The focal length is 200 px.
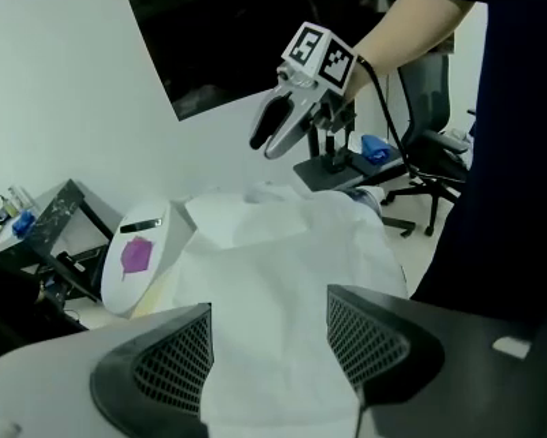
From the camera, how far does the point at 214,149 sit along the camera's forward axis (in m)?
1.039

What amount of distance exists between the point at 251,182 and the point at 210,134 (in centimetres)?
38.7

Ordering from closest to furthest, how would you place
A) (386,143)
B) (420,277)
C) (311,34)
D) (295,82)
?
(311,34) → (295,82) → (386,143) → (420,277)

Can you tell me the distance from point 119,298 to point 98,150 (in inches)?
30.10

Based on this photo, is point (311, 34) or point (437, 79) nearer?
point (311, 34)

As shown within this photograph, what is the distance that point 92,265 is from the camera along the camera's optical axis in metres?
1.059

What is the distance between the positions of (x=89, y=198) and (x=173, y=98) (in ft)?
3.469

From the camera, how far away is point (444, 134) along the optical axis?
1075 mm

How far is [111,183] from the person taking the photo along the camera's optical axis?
100.5 centimetres

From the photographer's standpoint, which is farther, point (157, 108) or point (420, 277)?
point (420, 277)

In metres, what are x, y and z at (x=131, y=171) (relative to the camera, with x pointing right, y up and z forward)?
(-0.799, 0.251, 0.994)

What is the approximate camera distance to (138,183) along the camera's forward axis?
1054 mm

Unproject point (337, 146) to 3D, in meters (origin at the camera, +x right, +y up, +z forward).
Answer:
(0.267, 0.295, 0.796)

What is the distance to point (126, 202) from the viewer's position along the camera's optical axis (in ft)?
3.656

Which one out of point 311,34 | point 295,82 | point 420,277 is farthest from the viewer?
point 420,277

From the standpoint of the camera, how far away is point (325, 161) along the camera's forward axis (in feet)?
2.716

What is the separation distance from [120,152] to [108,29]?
2.010ft

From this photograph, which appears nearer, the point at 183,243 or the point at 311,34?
the point at 311,34

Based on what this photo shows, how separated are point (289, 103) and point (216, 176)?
3.161 ft

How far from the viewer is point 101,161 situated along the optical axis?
90.4cm

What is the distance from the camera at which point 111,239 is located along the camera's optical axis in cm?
122.2

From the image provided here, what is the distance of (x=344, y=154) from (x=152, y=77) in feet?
3.071

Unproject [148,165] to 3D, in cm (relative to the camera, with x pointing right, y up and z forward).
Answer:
(-69.5, 28.1, 100.1)
